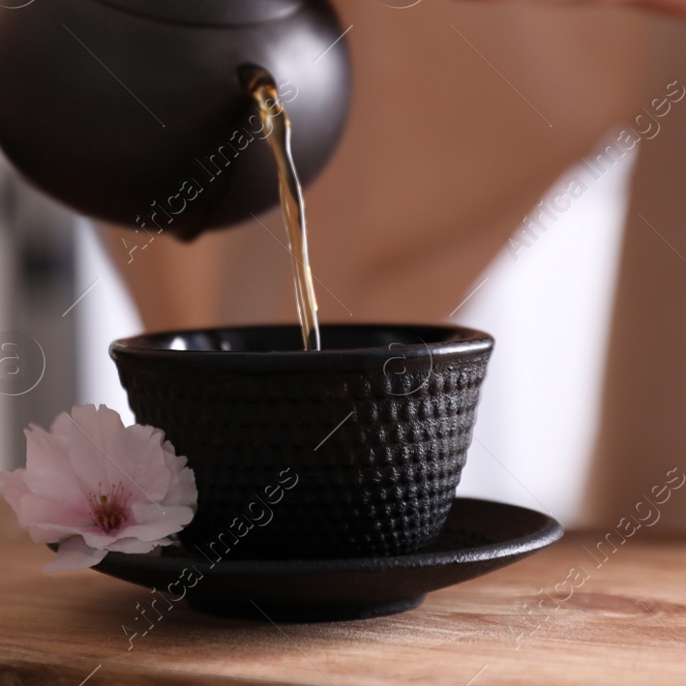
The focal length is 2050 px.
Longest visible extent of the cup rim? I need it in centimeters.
7.7cm
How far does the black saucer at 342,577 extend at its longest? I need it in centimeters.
9.2cm
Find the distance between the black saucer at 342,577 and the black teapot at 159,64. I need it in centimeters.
12.7cm
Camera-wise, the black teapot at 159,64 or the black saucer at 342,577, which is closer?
the black saucer
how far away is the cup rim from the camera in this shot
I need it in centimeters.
40.0cm
